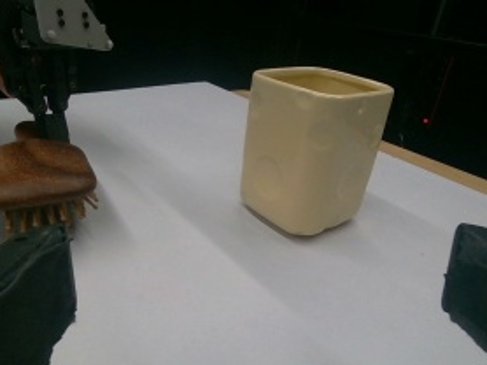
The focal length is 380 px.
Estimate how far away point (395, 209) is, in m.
0.346
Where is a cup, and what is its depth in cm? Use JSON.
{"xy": [319, 107], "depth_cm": 23.5}
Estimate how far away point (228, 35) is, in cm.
123.0
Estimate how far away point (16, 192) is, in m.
0.247
